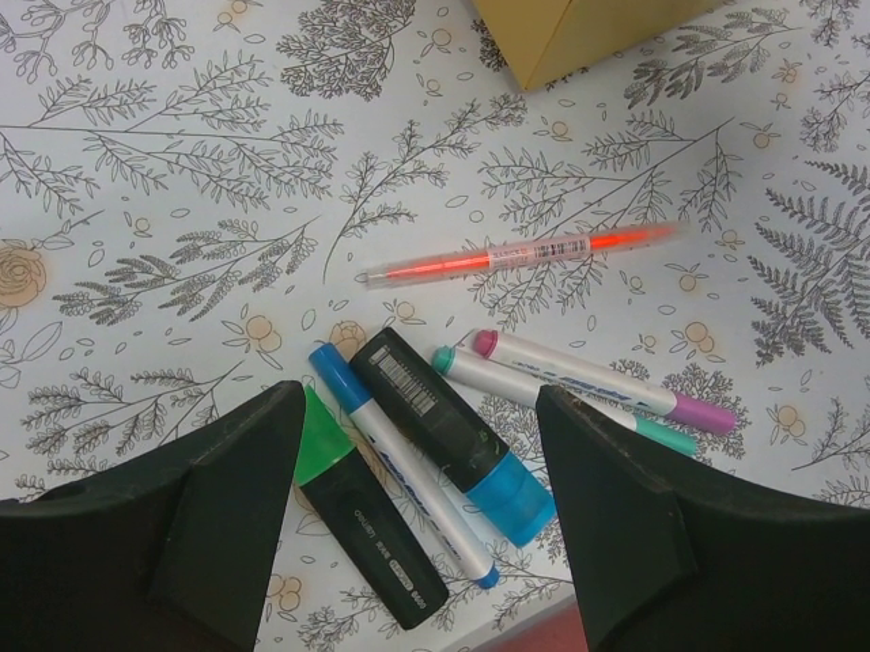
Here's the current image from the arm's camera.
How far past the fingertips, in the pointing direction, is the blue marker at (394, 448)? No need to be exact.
about 2 centimetres
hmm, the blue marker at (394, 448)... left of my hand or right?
left
